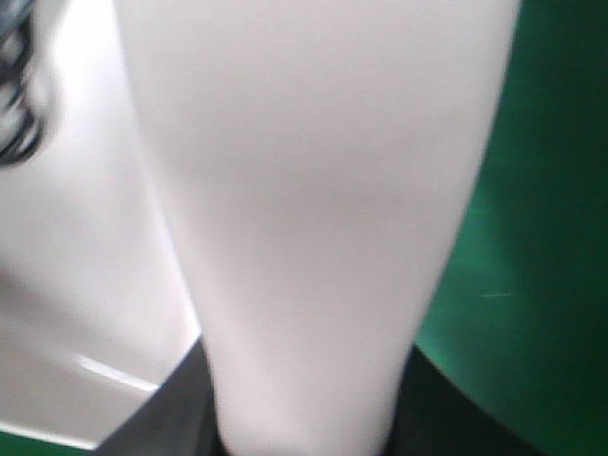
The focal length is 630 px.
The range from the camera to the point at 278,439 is 7.9 cm.
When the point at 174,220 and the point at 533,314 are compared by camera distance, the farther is the point at 533,314.
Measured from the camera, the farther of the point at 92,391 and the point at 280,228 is the point at 92,391.
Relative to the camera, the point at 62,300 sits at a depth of 27.4 cm.
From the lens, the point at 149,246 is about 26.9 cm away.
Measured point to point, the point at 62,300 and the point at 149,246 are 4.5 cm apart.
